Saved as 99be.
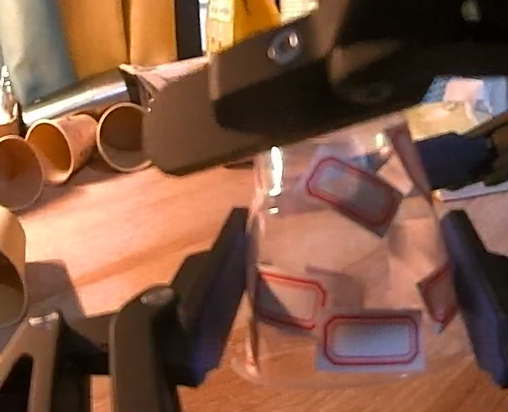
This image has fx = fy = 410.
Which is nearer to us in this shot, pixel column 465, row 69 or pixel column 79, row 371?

pixel column 465, row 69

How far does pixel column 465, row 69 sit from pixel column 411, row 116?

roughly 36.6 cm

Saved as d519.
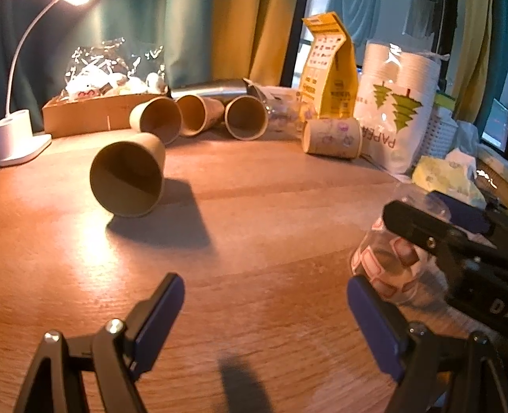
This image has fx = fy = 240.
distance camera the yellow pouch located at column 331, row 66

roughly 38.0 cm

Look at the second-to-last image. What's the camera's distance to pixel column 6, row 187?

roughly 37.2 cm

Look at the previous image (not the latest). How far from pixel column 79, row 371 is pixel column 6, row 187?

roughly 37.1 cm

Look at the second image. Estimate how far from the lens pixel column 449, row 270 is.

roughly 7.5 cm

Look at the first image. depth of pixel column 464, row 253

roughly 9.0 cm

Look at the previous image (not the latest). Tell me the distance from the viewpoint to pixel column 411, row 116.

roughly 38.4 cm

